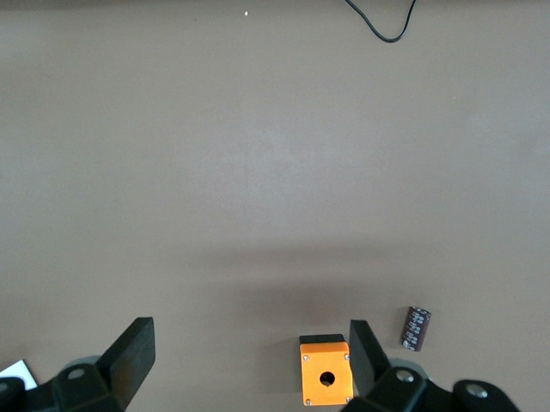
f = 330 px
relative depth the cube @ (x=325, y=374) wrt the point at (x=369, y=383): 38 centimetres
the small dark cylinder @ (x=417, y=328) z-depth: 51 centimetres
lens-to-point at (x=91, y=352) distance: 54 centimetres
